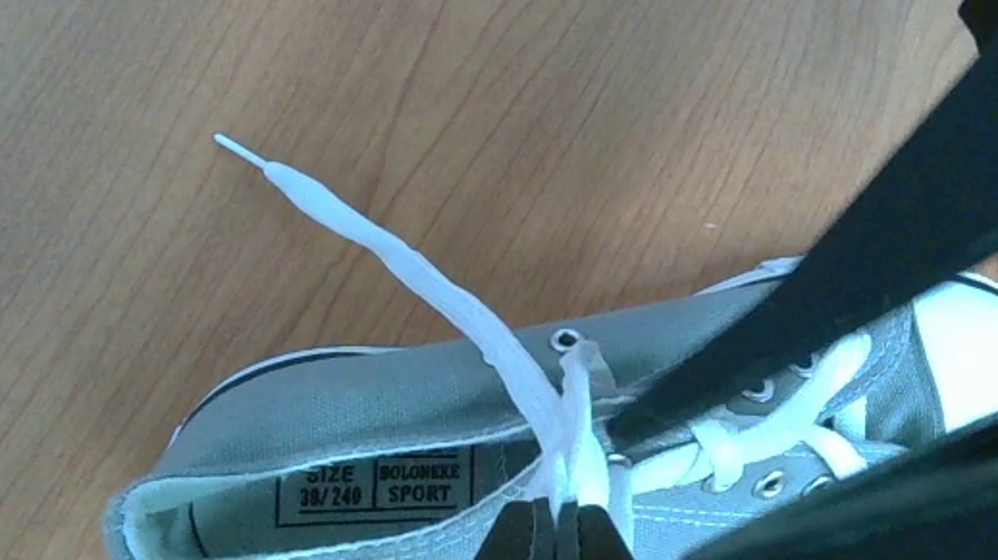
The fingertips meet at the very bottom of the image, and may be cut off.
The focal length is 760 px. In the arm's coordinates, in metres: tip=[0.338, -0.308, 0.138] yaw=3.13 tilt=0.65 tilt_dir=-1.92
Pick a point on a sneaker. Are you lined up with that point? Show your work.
Sneaker: at (340, 480)
Spot straight below the gripper: (555, 548)
Gap right in the picture ≈ -0.029 m
Gap up in the picture ≈ 0.000 m
Picture right, in the arm's axes = (cos(yaw), sin(yaw)) = (cos(3.13), sin(3.13)) = (-1.000, 0.012)
Picture up, in the arm's axes = (-sin(yaw), cos(yaw)) = (-0.012, -1.000)
Move = gap right × picture right + gap up × picture up = -0.029 × (-1.000, 0.012) + 0.000 × (-0.012, -1.000) = (0.029, 0.000) m
Target = tip + move = (0.338, -0.308) + (0.029, 0.000) = (0.367, -0.308) m
Distance to move = √(0.029² + 0.000²) = 0.029 m
Lined up (within 0.02 m)? 0.029 ≥ 0.02, so no
